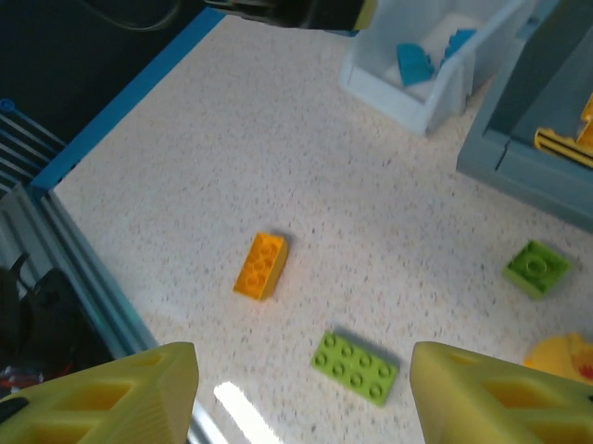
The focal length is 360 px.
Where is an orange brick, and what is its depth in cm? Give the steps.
Location: (260, 265)
Opposite edges: (249, 297), (276, 234)
Size in the image = √((276 - 249)² + (297 - 234)²) = 69 px
Real size ≈ 6.5 cm
Depth = focal length × real size / size in the image = 360 × 6.5 / 69 = 33.9 cm
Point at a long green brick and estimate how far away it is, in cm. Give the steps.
Location: (354, 367)
Opposite edges: (317, 348), (390, 387)
Size in the image = √((390 - 317)² + (387 - 348)²) = 83 px
Real size ≈ 6.3 cm
Depth = focal length × real size / size in the image = 360 × 6.3 / 83 = 27.3 cm
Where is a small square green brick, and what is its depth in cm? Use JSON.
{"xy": [536, 268], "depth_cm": 26.9}
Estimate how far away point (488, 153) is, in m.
0.280
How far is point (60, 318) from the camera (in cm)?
38.1
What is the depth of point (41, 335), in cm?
35.1
